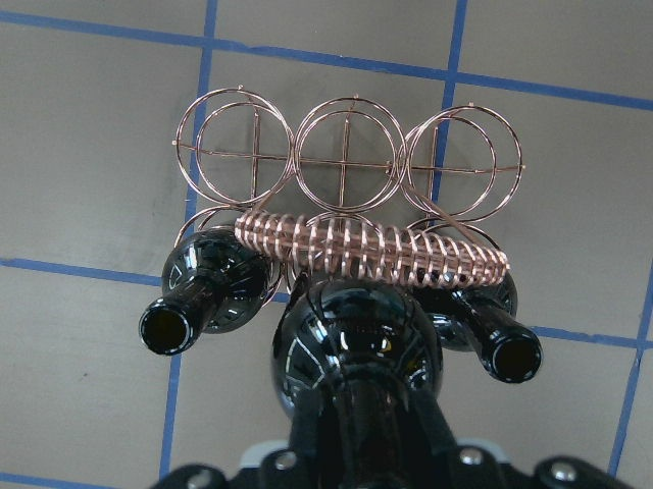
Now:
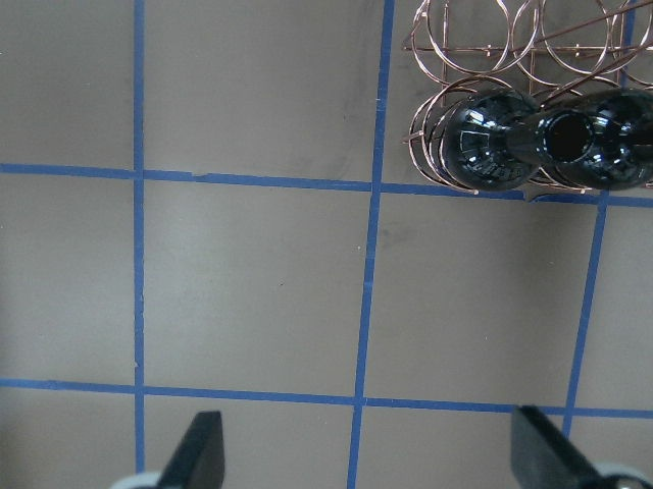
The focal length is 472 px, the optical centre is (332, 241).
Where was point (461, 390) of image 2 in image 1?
out of view
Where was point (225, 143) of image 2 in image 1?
[34, 230]
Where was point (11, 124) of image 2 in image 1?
out of view
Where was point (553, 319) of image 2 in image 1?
hidden
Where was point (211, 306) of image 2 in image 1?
[14, 390]
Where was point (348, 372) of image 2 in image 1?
[151, 468]
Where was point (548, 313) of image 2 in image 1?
hidden
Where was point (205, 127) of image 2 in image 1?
[14, 213]
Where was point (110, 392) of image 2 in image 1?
out of view
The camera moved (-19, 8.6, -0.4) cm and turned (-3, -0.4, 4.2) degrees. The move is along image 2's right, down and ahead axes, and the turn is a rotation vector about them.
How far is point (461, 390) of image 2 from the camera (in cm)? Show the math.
In image 1: out of view, so can't triangulate
Depth by eye: about 52.5 cm
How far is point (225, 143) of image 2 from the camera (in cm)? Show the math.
In image 1: (34, 230)
Lens distortion: small
Without the rotation = (34, 230) rotated by (3, 0.4, -4.2) degrees = (37, 227)
Shift in x = 37 - 225 = -188 px
Pixels from centre = 37 - 332 = -295 px
Depth = (focal length * move right - pixels from centre * move ahead) / shift = (472 * (-19) - (-295) * (-0.4)) / (-188) = (-8968 - 118) / (-188) = -9086 / (-188) = 48.3 cm
